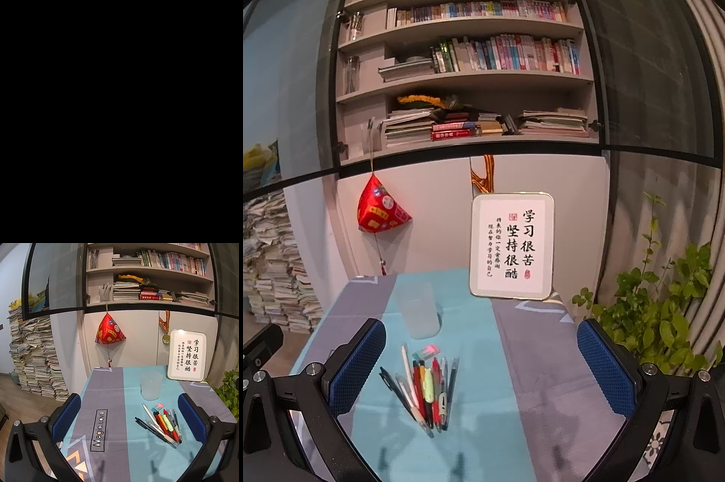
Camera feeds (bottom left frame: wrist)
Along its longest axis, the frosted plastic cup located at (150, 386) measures one hundred twelve millimetres.
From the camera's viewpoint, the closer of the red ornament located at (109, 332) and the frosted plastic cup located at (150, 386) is the frosted plastic cup.
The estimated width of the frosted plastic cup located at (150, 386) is seventy-three millimetres.
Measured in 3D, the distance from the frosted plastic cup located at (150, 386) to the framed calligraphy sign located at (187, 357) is two hundred fifty-seven millimetres.
